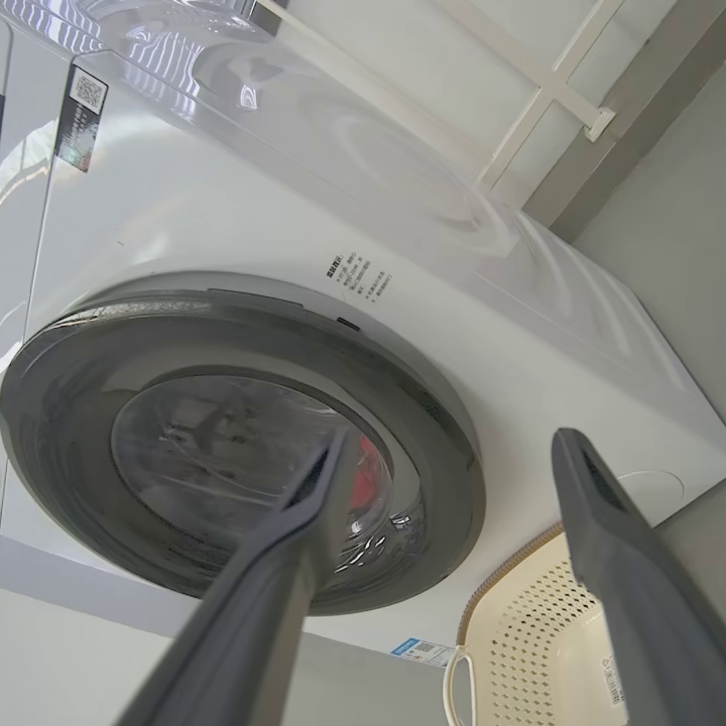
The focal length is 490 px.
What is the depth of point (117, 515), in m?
0.557
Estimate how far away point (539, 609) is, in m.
0.669
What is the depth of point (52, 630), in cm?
156.7
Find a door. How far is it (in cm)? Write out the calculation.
Pixel: (66, 403)
Edges: (0, 411), (482, 485)
Size in the image = √((482 − 0)² + (485 − 411)²) = 488 px
Actual size ≈ 44.6 cm
Depth = focal length × actual size / size in the image = 490 × 44.6 / 488 = 44.8 cm
